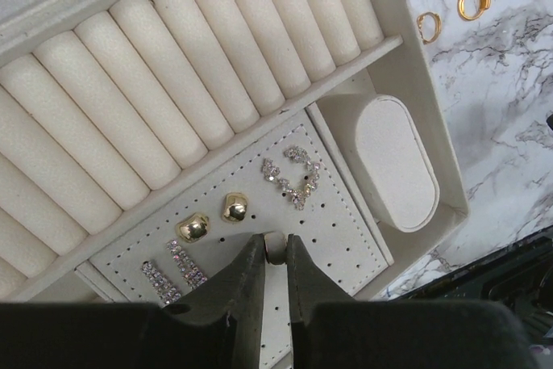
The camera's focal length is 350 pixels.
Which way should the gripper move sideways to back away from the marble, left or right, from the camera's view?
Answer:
left
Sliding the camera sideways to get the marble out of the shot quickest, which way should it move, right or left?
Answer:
left
